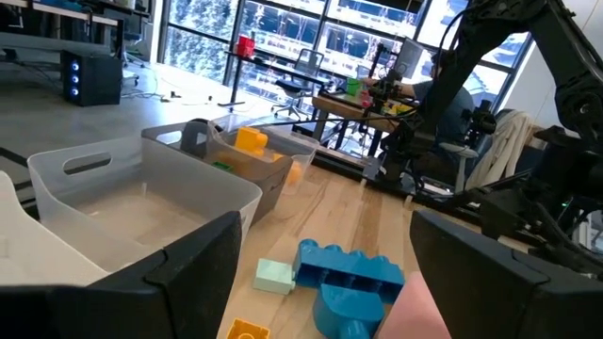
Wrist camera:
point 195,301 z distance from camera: 7.0 centimeters
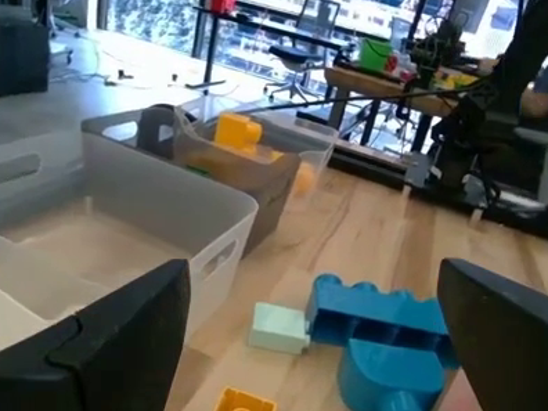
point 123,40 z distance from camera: 491.5 centimeters
